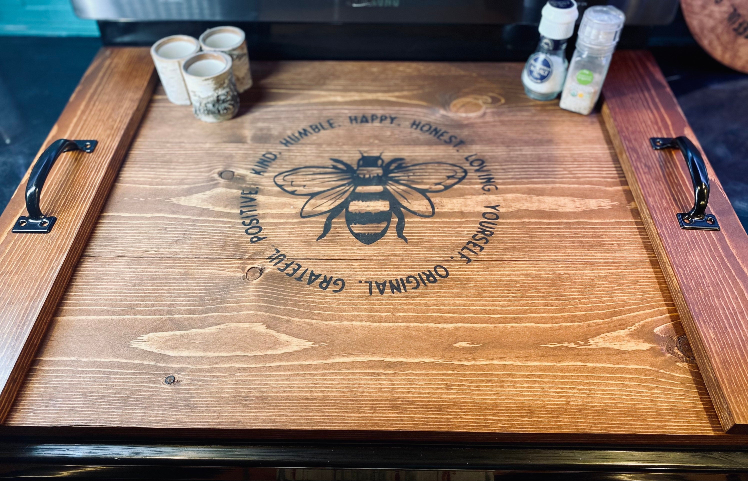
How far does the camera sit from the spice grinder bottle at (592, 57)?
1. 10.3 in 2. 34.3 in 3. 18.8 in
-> 2
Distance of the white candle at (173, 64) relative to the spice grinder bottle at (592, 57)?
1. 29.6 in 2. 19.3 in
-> 2
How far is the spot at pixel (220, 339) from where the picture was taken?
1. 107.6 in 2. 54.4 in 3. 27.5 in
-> 3
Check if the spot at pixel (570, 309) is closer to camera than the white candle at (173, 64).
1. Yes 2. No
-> 1
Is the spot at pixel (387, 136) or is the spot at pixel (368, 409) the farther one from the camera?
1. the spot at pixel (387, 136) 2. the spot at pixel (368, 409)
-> 1
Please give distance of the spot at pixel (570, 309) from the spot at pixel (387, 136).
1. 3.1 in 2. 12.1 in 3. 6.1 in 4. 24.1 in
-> 2
